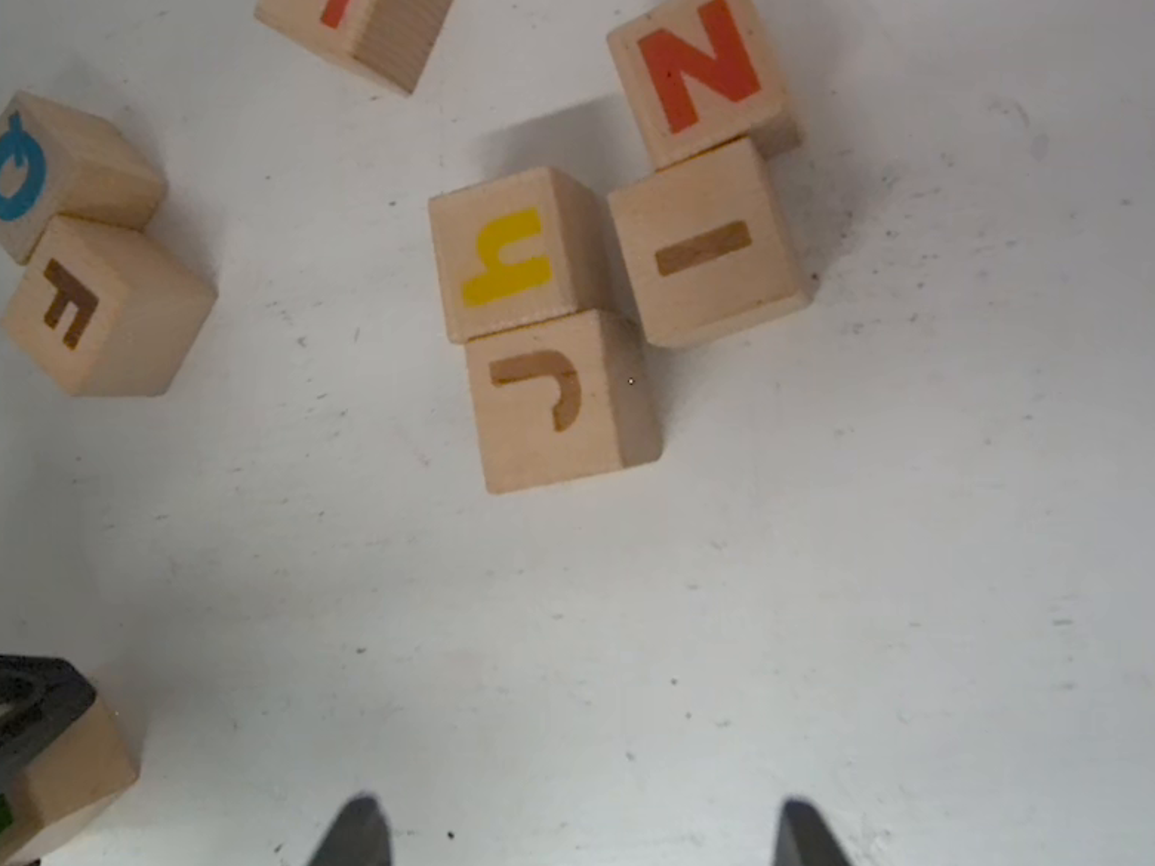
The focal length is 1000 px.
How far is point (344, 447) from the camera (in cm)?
24.2
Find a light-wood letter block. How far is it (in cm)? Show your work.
Position in the image: (707, 231)
Opposite edges: (676, 166), (735, 332)
Size in the image = √((735 − 676)² + (332 − 166)²) = 176 px
Physical size ≈ 3.2 cm
Depth = focal length × physical size / size in the image = 1000 × 3.2 / 176 = 18.2 cm
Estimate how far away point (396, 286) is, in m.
0.242
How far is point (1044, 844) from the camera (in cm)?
18.8
